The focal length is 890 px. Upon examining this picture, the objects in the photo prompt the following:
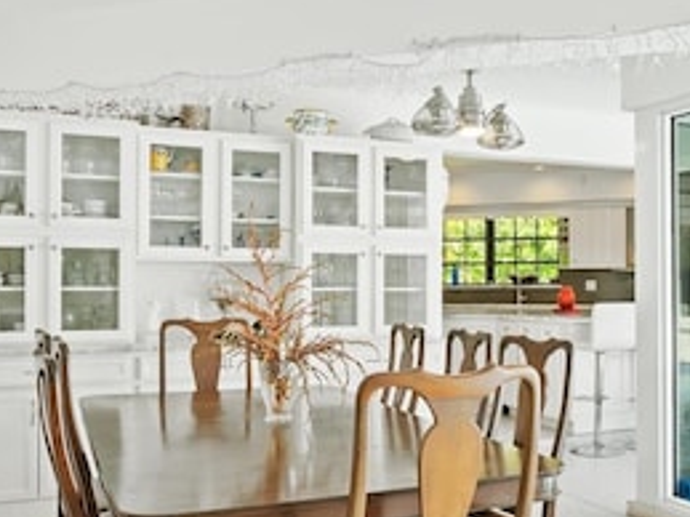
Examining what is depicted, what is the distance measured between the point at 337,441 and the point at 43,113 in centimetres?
302

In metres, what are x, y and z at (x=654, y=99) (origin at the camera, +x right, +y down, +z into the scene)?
(1.58, -0.81, 4.40)

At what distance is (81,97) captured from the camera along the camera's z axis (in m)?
4.44

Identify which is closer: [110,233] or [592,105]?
[110,233]

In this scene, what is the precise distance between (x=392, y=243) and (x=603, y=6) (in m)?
2.97

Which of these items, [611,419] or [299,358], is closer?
[299,358]

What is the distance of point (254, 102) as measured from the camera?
5449 millimetres

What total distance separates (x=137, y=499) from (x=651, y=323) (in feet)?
10.1

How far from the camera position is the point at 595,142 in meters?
7.09

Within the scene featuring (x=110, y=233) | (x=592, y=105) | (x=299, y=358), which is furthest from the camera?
(x=592, y=105)

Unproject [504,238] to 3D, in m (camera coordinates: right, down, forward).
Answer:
(1.97, -0.24, 10.72)

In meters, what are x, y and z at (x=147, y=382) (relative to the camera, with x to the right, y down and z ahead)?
(-1.07, 0.70, 5.25)

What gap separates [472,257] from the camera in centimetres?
1086

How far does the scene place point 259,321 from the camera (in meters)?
3.16

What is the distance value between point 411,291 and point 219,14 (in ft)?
8.68

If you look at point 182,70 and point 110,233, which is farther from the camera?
point 110,233

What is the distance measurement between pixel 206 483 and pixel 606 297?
8360 mm

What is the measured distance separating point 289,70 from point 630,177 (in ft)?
20.1

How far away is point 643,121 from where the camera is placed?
4552mm

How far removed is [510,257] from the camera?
10.7 meters

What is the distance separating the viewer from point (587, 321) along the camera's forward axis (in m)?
7.16

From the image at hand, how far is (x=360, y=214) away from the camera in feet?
19.3

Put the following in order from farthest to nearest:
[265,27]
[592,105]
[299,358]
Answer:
[592,105], [265,27], [299,358]
